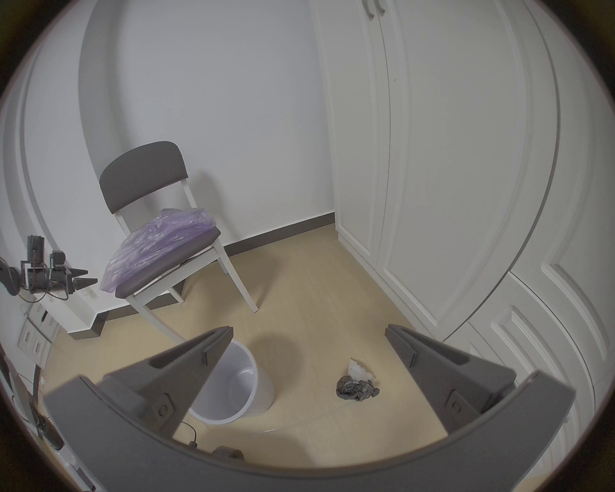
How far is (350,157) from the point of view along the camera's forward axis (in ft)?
2.006

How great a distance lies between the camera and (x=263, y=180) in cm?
91.2

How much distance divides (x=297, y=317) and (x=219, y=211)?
2.432 feet

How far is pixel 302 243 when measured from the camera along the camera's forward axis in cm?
109.9

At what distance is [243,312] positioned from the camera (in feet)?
2.394

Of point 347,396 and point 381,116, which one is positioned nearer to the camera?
point 347,396

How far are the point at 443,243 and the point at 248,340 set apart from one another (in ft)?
2.515

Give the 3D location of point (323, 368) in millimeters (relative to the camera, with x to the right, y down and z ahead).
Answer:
(55, 431, 503)

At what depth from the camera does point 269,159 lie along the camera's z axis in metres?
0.856

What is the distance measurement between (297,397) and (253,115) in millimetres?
1234

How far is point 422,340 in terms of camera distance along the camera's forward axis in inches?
2.57

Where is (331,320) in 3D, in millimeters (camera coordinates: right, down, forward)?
(98, 308, 653)

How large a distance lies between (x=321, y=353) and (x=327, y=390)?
139 millimetres

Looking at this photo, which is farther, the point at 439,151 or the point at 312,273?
the point at 312,273

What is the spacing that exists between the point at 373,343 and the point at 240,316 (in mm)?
593

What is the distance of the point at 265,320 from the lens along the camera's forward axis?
0.686m

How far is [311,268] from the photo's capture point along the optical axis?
0.910m

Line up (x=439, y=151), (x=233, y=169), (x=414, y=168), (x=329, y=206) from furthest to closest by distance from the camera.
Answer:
1. (x=329, y=206)
2. (x=233, y=169)
3. (x=414, y=168)
4. (x=439, y=151)

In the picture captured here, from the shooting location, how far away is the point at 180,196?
0.775 meters

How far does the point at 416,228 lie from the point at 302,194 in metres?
0.763

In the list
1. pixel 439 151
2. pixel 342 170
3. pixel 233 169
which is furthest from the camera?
pixel 233 169

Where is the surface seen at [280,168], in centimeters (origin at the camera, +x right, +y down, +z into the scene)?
(-16.1, -45.2, 90.6)

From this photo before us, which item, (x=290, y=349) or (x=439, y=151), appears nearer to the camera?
(x=439, y=151)
